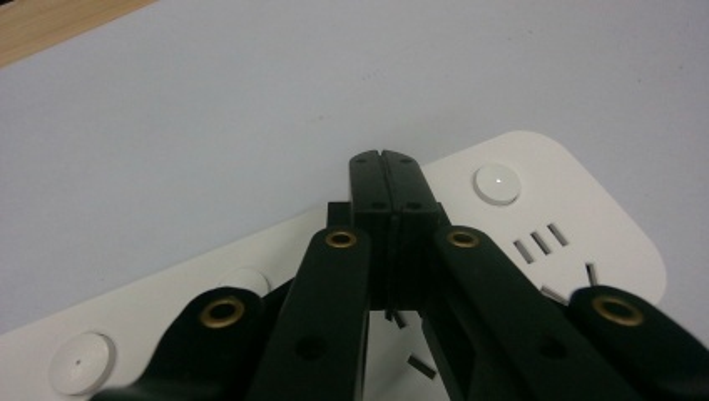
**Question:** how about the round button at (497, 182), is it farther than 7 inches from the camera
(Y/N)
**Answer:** N.

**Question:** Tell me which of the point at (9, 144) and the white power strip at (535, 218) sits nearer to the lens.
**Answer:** The white power strip at (535, 218).

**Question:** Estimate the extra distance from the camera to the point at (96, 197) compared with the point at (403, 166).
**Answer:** About 2.0 inches.

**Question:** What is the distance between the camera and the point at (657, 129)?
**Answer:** About 6.8 inches.

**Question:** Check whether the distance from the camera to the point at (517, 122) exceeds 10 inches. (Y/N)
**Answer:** N.

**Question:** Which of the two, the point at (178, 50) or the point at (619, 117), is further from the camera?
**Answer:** The point at (178, 50).

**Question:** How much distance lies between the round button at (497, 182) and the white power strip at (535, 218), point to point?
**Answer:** About 0.6 inches.

